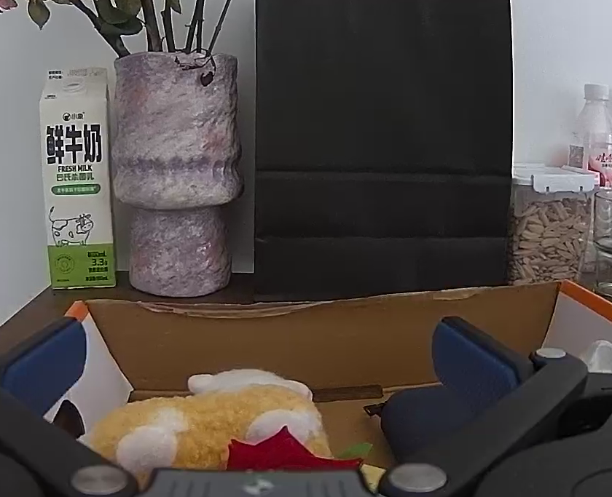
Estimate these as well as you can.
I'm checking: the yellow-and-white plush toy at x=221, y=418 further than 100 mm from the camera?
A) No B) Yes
B
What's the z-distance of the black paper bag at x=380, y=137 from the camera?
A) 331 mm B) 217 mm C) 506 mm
C
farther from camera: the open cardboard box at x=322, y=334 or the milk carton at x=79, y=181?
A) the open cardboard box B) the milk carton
B
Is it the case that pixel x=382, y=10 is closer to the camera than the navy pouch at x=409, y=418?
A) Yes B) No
B
